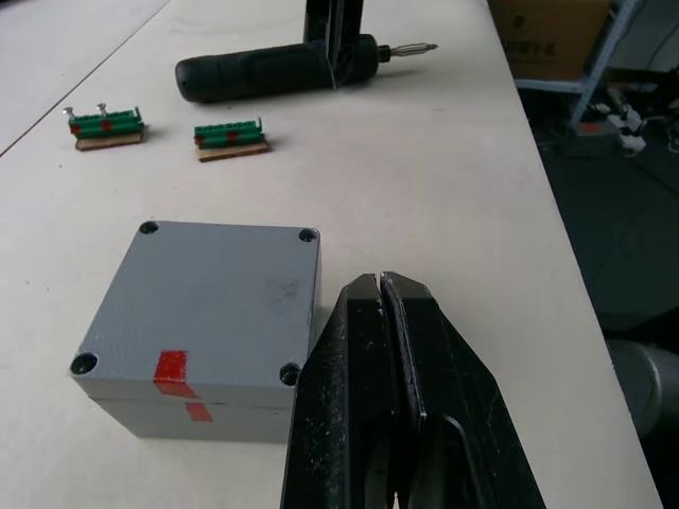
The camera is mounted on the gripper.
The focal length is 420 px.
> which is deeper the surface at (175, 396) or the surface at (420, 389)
The surface at (175, 396)
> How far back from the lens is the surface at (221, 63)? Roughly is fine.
33 centimeters
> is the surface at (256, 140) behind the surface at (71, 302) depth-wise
Yes
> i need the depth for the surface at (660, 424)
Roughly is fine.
28 centimeters
